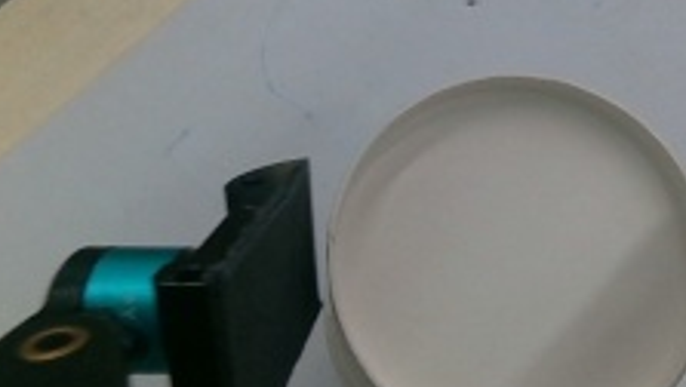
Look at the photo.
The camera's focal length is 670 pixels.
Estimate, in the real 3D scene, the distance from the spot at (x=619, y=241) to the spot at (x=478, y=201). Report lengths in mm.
21mm

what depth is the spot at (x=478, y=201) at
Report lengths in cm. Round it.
9cm

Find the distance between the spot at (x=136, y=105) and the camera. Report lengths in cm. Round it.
30cm

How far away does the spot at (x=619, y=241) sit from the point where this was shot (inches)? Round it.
4in

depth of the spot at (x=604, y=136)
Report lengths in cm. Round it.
9cm

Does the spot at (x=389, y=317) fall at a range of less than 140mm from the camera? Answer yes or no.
yes

